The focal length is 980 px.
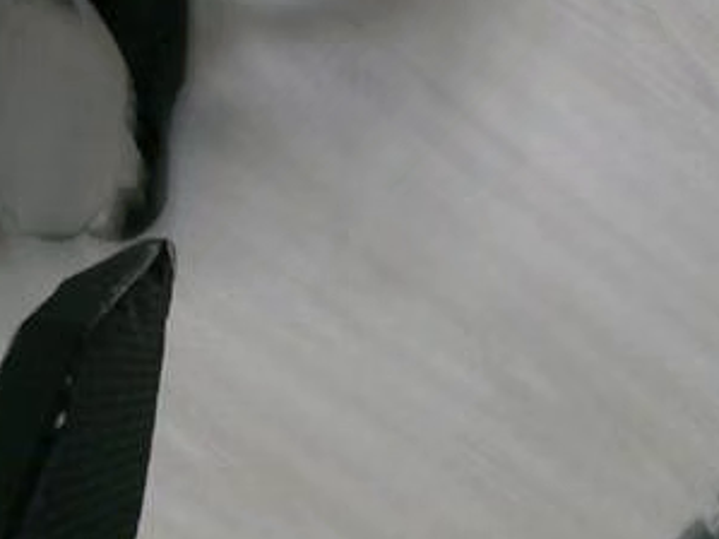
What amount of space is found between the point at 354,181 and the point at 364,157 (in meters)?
0.02

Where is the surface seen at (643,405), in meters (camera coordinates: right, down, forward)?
(0.201, 0.095, 0.702)

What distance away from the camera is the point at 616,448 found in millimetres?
712

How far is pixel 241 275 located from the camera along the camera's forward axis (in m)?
0.64

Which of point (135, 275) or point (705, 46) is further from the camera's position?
point (705, 46)

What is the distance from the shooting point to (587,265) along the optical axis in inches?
26.03

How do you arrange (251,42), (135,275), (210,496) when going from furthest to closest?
1. (210,496)
2. (251,42)
3. (135,275)

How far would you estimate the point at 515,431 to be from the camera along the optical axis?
0.70 m

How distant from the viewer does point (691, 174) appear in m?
0.65

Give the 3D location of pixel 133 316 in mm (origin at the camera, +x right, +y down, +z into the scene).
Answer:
(-22, 4, 97)

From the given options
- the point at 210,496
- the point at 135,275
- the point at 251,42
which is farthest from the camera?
the point at 210,496

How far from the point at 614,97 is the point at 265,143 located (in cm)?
22.8

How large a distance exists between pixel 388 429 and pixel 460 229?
5.92 inches

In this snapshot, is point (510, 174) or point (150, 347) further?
point (510, 174)

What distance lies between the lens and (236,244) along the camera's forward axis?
636 mm

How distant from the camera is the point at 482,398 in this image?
0.69 meters

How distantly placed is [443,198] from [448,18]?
0.12 meters

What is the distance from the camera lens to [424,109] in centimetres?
61.5

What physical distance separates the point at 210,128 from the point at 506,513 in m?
0.35

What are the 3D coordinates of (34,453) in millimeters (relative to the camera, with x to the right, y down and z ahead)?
(-24, 13, 75)

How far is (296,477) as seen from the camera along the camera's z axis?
69.9 centimetres

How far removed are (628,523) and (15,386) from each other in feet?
2.35
